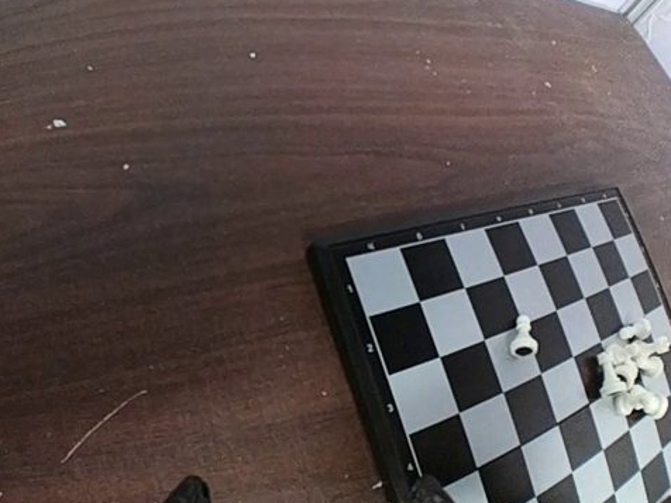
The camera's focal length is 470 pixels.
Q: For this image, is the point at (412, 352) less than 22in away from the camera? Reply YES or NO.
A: YES
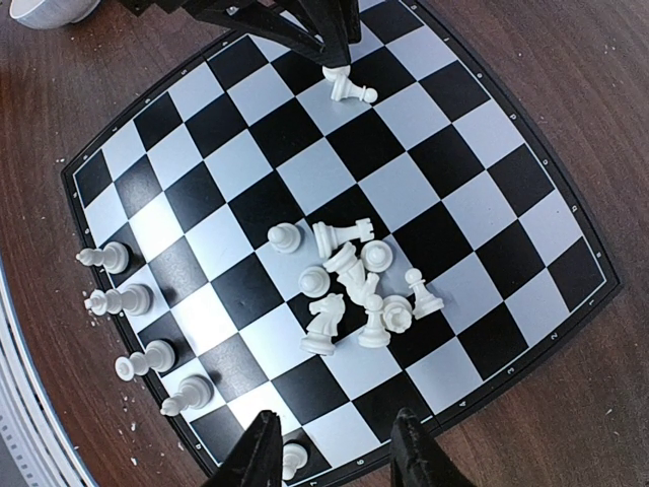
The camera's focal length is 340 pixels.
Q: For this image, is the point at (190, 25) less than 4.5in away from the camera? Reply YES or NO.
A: NO
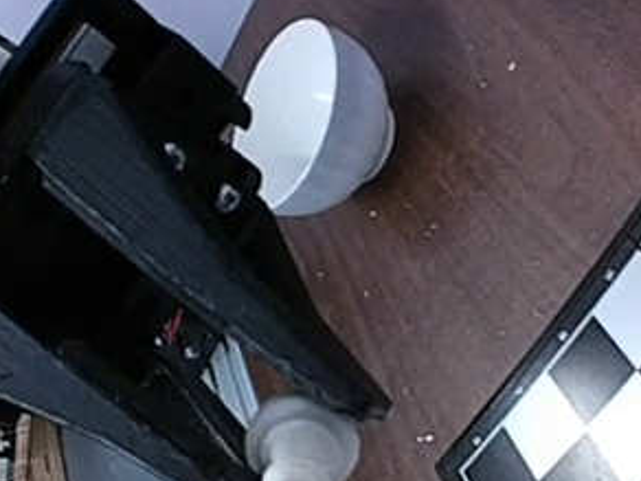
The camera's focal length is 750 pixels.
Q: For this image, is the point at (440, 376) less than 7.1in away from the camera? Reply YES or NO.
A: NO
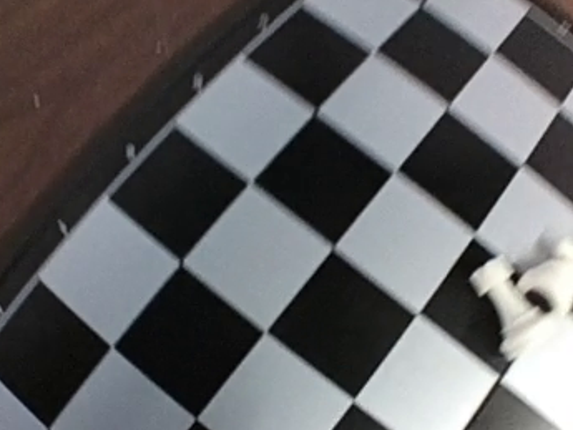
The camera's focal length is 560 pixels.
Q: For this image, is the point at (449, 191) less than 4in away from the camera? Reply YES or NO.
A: NO
